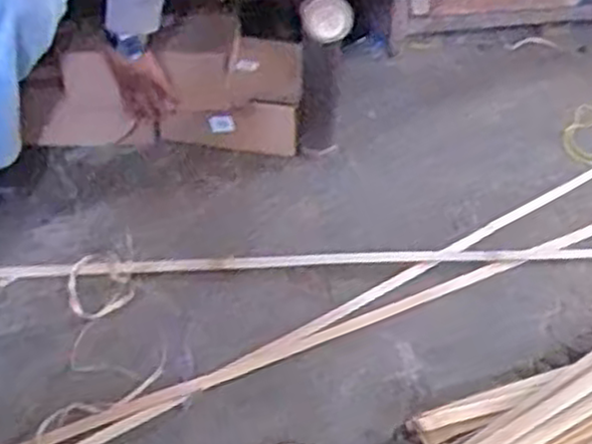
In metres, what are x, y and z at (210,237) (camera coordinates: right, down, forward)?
(-0.127, 0.025, 1.159)

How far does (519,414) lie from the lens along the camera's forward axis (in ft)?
2.698

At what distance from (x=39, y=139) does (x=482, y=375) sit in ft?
2.871

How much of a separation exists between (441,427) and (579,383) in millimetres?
177

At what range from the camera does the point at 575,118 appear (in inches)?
58.34

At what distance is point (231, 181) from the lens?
130.3 cm

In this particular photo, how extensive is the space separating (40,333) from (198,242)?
10.17 inches

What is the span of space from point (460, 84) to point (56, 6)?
33.88 inches

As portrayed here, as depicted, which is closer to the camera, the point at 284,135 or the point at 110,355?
the point at 110,355

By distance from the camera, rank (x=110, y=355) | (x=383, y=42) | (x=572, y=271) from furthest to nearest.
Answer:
(x=383, y=42), (x=572, y=271), (x=110, y=355)

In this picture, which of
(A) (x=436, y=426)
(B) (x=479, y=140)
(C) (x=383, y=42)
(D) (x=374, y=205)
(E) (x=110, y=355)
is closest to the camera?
(A) (x=436, y=426)

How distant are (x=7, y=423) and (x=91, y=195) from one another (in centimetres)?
46.2

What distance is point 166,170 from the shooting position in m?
1.306

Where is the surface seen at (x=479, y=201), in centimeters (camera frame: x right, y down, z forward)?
(31.5, -3.5, 124.8)

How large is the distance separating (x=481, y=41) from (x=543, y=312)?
0.911 metres

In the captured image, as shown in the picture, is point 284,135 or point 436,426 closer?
point 436,426

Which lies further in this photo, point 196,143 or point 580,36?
point 580,36

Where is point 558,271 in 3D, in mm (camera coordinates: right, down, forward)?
(400, 76, 1097)

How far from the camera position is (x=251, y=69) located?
1.424 m

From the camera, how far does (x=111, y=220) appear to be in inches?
47.59

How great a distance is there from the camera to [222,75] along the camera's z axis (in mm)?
1262

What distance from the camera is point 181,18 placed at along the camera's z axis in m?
1.284

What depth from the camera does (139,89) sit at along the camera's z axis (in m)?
1.262
